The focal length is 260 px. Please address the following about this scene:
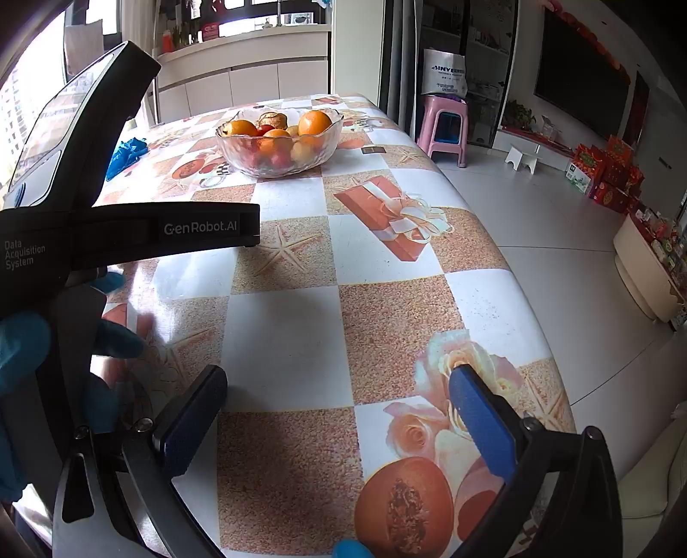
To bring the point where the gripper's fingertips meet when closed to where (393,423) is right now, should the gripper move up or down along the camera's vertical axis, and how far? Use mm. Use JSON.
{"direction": "down", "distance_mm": 19}

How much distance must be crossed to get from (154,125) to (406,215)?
1.598m

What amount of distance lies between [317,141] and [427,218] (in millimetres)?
112

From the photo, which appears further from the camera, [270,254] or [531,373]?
[270,254]

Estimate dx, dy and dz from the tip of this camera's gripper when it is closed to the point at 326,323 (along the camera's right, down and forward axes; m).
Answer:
(-0.006, -0.021, 0.003)

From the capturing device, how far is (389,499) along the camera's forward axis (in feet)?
0.262

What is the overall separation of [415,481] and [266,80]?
171.4 centimetres

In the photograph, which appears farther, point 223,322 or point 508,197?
point 508,197

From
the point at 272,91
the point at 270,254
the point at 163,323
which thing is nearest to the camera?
the point at 163,323

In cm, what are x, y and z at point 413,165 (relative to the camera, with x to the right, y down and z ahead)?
(7.6, -12.7, 23.3)

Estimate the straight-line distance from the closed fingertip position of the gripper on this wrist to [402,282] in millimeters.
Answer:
59

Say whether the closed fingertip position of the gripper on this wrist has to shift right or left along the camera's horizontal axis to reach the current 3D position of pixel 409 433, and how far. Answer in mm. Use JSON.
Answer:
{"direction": "right", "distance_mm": 29}

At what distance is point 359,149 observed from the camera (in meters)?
0.263

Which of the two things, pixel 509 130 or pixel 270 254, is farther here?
pixel 509 130

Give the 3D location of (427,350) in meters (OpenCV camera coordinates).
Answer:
(0.043, 0.027, 0.120)

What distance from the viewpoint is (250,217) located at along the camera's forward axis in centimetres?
11.4

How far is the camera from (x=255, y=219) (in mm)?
117

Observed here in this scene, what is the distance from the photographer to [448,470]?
85mm

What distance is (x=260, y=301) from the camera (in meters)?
0.141

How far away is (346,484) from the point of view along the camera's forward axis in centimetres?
8.5

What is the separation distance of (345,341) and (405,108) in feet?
5.249

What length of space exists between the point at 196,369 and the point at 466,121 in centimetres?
183.9

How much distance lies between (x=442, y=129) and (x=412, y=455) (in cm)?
176.5

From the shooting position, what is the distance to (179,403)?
0.075 m

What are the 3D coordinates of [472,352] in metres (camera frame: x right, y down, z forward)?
(0.068, 0.029, 0.117)

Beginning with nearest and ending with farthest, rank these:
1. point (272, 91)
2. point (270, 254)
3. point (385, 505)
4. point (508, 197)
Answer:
point (385, 505)
point (270, 254)
point (272, 91)
point (508, 197)

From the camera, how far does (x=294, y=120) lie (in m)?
0.252
